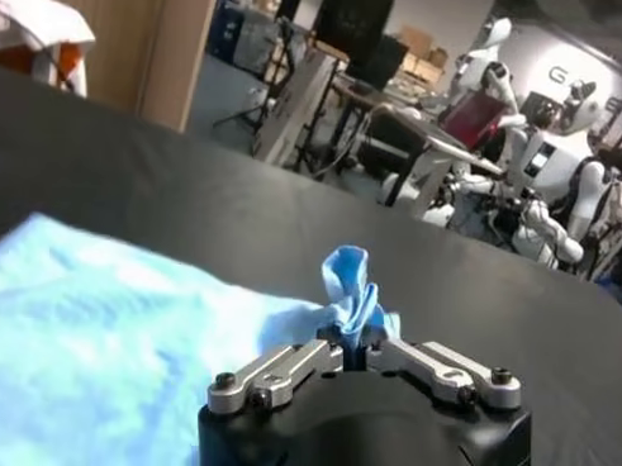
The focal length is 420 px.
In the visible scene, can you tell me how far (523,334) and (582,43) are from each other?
23.797ft

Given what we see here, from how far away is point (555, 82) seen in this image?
6.203 metres

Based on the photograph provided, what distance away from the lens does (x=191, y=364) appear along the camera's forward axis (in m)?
0.228

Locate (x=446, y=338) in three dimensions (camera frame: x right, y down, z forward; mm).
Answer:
(134, 104, 401)

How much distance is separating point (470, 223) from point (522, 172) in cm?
154.6

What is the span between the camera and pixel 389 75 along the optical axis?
309.0 centimetres

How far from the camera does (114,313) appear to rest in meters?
0.236

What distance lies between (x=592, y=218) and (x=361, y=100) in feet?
3.985

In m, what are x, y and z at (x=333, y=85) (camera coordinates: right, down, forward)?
(0.127, -0.803, 2.263)

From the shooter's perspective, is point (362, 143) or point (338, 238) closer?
point (338, 238)

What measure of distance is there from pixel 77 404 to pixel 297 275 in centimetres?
22.8

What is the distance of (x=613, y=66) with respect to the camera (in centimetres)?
577.0

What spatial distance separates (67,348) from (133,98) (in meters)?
1.865

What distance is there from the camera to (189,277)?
0.945ft

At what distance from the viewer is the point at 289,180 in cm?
58.6

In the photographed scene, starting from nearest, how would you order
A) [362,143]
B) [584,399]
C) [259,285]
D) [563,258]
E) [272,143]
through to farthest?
[259,285] < [584,399] < [563,258] < [272,143] < [362,143]

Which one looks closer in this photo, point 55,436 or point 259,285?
point 55,436

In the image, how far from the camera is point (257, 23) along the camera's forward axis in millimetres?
5414

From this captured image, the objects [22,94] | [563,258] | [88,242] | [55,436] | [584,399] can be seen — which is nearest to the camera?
[55,436]

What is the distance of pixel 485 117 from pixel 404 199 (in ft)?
3.708

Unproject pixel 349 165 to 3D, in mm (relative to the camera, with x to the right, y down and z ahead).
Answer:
(361, -632, 3880)

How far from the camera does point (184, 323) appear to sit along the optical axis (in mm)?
250
